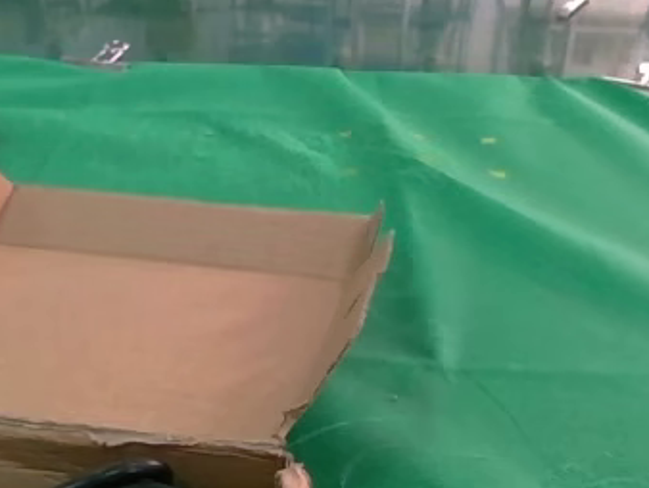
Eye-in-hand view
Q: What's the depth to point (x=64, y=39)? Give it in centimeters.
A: Maybe 319cm.
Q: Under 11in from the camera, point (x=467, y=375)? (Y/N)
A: N
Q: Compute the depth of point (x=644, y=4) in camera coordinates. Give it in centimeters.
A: Approximately 350cm.
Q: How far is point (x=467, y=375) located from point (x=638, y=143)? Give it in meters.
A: Somewhere around 0.32m.
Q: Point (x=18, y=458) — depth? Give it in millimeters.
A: Maybe 267mm.
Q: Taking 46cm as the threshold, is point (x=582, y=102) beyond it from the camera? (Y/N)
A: Y
